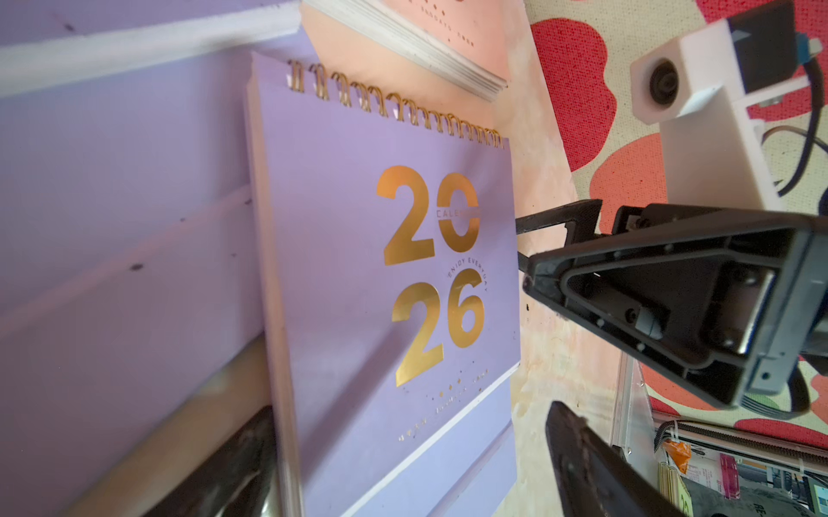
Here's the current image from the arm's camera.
[request] sideways move needed to align with the lilac cover @ (332, 146), in centimetres? Return JSON. Use signs: + is left.
[reply] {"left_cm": 2.5}
[request] I'd like to know the vertical offset, gripper frame, from my fingers' line to the lilac cover @ (332, 146). [centimetres] Return JSON. Positive means down.
[reply] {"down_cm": -7.4}
[request] What's the approach-axis offset to the lilac cover @ (332, 146) from the fingertips, in centimetres? Return JSON.
[reply] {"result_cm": 3.8}
